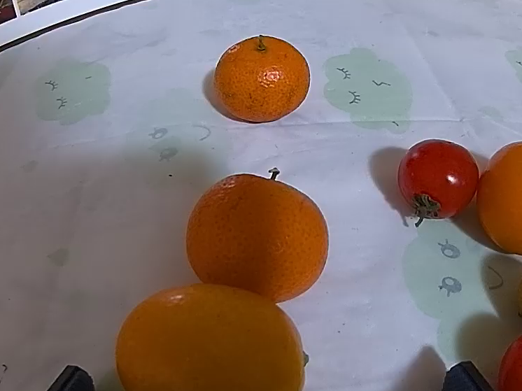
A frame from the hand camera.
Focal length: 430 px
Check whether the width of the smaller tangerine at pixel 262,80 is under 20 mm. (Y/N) N
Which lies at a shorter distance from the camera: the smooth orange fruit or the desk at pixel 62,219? the smooth orange fruit
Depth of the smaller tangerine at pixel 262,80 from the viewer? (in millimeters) 161 mm
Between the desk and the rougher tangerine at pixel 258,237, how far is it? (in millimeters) 88 mm
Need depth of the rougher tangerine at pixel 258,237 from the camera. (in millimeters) 107 mm
